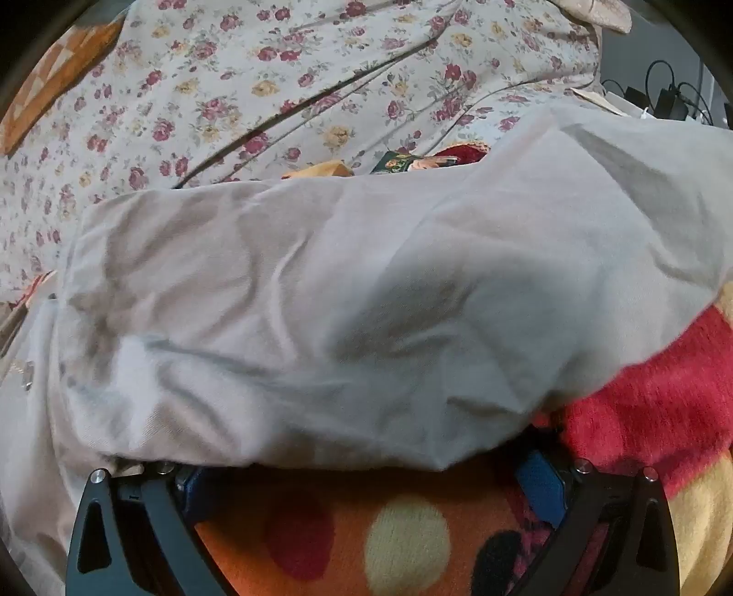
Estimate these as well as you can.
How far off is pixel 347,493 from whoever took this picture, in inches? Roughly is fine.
3 in

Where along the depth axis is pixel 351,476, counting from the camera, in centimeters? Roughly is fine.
9 cm

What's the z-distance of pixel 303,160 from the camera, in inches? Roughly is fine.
9 in

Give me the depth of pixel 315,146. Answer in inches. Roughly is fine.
9 in

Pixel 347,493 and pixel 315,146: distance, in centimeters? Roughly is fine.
28 cm

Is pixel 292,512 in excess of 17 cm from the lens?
no

